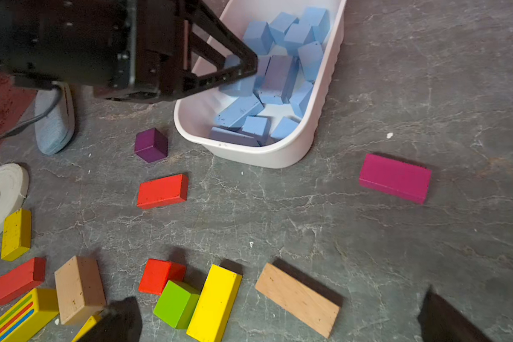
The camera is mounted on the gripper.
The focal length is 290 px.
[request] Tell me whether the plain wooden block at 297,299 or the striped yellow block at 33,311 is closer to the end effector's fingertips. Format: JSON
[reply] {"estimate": "plain wooden block"}
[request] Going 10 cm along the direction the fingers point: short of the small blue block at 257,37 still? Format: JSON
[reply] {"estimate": true}
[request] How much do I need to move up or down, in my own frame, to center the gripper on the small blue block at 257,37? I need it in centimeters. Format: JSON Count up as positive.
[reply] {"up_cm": 4.3}
